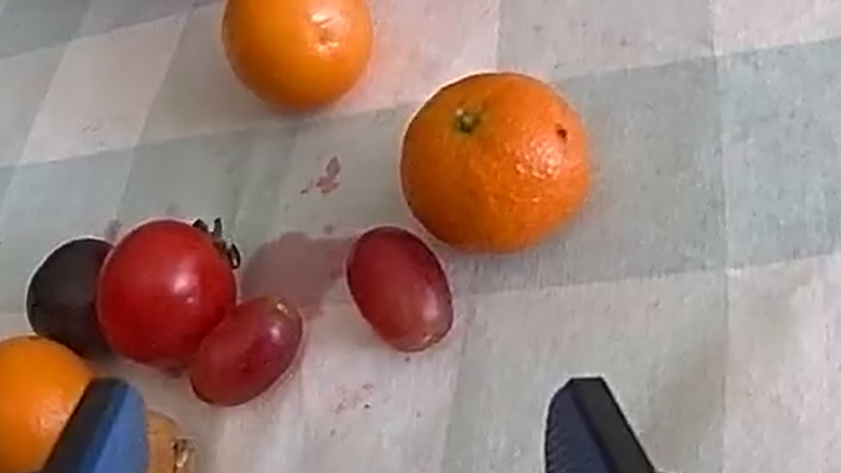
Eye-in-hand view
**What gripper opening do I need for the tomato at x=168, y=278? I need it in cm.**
The estimated width of the tomato at x=168, y=278 is 2.8 centimetres.

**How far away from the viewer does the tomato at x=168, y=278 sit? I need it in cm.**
The distance from the camera to the tomato at x=168, y=278 is 19.4 centimetres.

